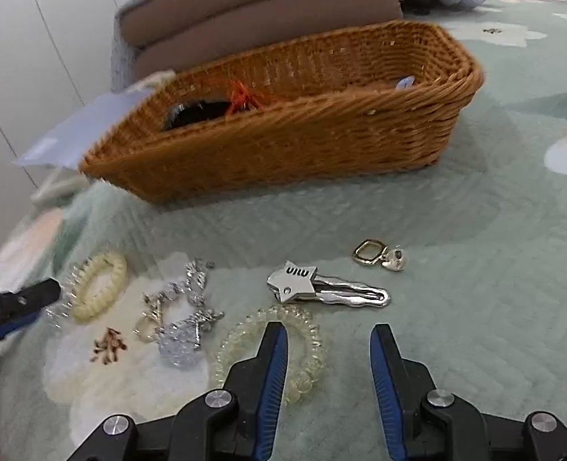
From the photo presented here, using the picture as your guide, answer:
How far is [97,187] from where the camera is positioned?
367mm

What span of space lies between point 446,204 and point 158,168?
18.2 cm

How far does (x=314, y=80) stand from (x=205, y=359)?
0.267 meters

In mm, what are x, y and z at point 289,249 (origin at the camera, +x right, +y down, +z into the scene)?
(3, 10, 185)

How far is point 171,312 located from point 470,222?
0.166 m

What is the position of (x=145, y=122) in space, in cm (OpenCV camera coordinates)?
(-13.5, -10.3, 30.5)

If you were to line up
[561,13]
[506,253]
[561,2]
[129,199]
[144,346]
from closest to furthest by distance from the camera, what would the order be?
[506,253], [144,346], [129,199], [561,13], [561,2]

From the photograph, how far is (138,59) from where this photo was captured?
2.312ft

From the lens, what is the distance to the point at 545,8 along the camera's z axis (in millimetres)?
552

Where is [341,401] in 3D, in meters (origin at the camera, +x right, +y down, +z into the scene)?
(0.020, 0.063, 0.116)

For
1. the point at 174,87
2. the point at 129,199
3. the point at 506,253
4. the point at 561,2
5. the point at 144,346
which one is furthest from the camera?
the point at 561,2

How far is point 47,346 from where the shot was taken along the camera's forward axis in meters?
0.196

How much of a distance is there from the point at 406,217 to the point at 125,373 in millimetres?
172

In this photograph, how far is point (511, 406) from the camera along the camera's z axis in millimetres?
89

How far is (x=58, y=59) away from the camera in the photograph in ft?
3.554

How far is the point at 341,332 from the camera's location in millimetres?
138

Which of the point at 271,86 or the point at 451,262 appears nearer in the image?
the point at 451,262

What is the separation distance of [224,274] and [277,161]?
7.6 cm

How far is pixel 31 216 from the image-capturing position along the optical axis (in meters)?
0.422

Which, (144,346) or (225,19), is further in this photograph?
(225,19)

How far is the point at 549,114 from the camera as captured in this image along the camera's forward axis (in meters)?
0.203

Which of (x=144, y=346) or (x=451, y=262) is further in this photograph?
(x=144, y=346)

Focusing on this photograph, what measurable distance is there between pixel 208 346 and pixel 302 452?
71mm
